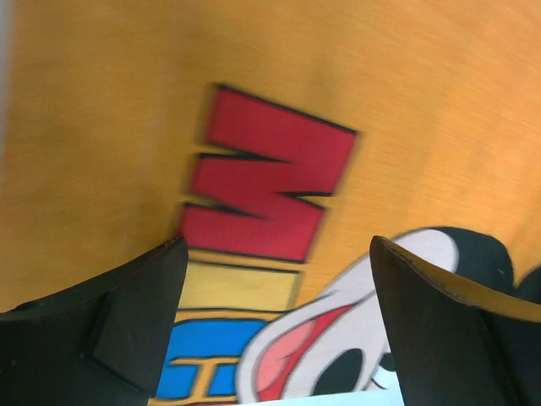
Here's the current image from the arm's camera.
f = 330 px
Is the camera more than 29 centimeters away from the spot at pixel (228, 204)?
No.

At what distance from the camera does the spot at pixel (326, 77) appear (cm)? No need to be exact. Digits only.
14

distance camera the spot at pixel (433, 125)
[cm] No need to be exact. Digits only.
17

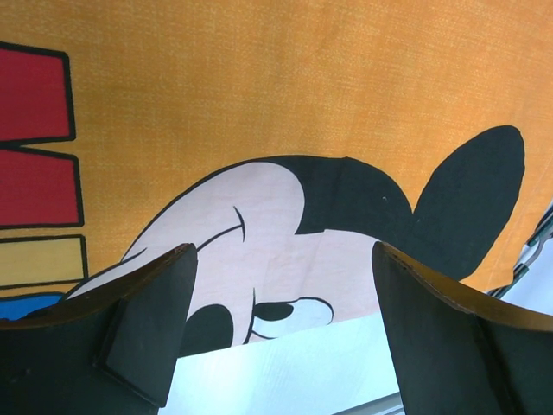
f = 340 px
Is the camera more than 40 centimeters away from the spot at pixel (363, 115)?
No.

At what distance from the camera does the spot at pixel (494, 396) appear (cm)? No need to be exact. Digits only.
7

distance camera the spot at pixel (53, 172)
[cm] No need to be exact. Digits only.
14

